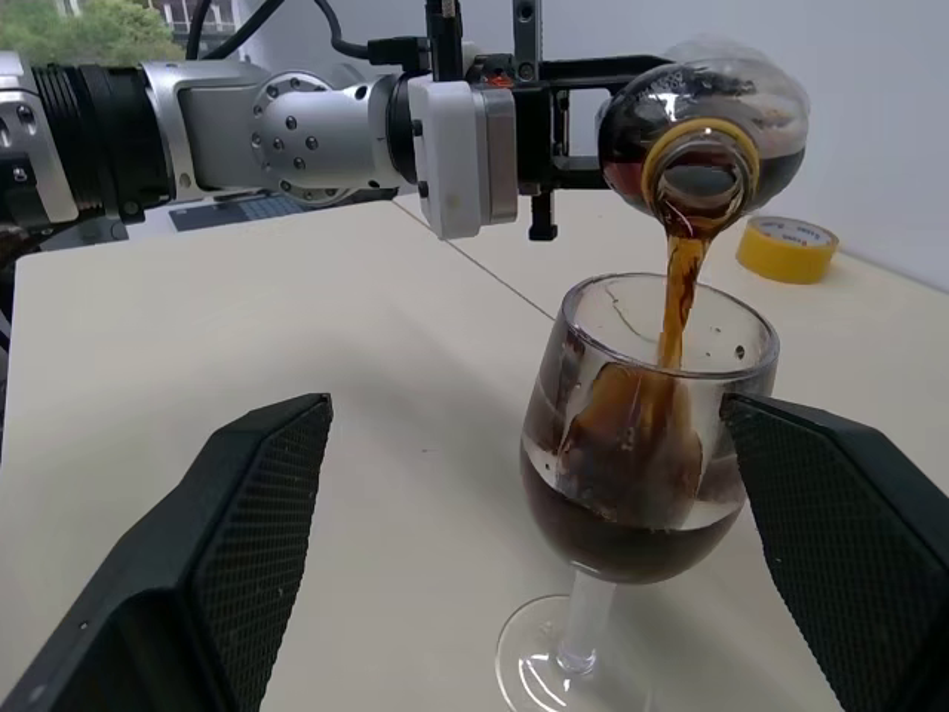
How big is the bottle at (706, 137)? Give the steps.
Physical size ≈ 5.0 cm
Edge pixels: (651, 70), (762, 205)
Size in the image = √((762 - 651)² + (205 - 70)²) = 175 px
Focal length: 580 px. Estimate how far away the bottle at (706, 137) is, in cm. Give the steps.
Depth = focal length × physical size / size in the image = 580 × 5.0 / 175 = 16.6 cm
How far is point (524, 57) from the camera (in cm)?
22.0
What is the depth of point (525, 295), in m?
0.52
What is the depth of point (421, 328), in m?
0.47
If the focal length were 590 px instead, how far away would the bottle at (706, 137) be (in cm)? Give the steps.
Depth = focal length × physical size / size in the image = 590 × 5.0 / 175 = 16.9 cm
